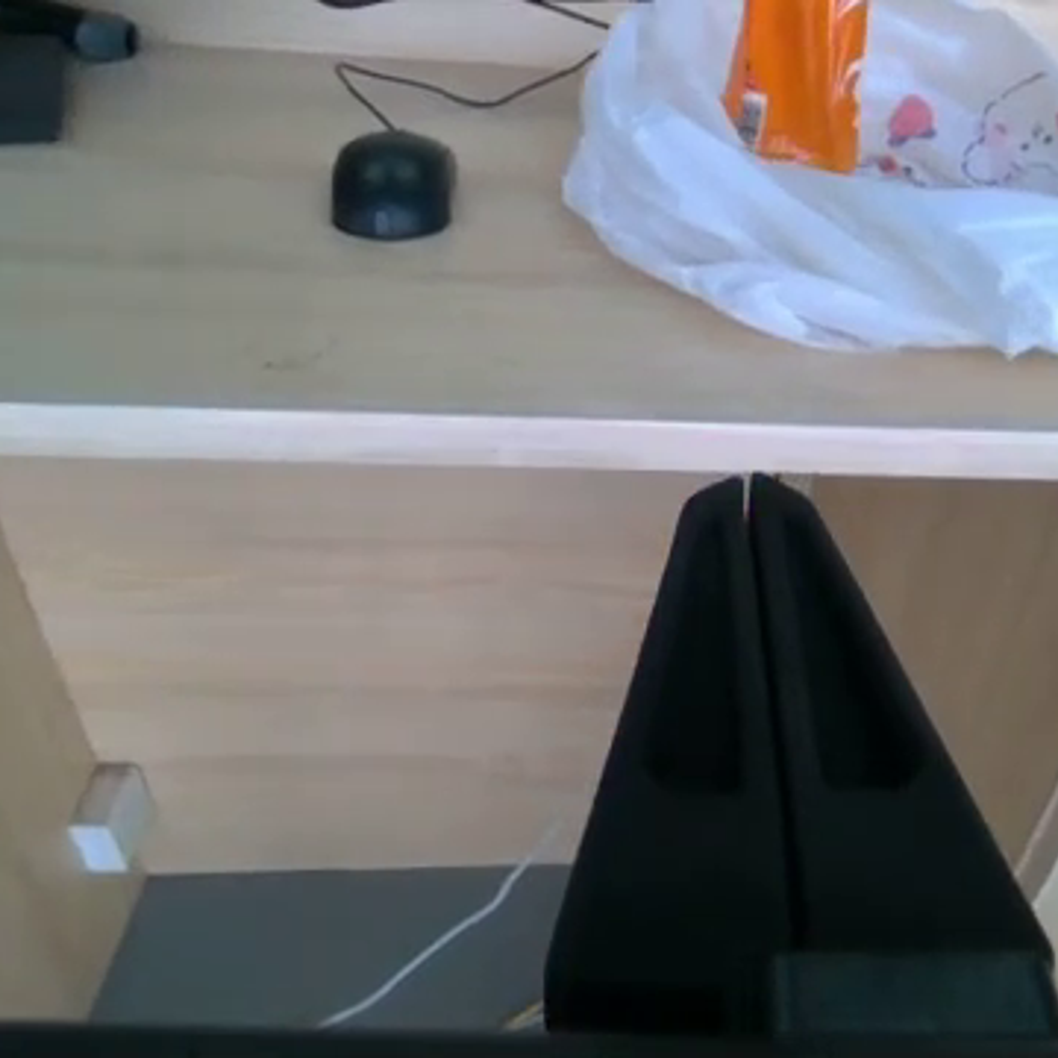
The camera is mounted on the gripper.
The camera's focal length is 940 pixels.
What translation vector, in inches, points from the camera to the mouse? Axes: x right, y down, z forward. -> (-4.6, -6.6, 16.0)
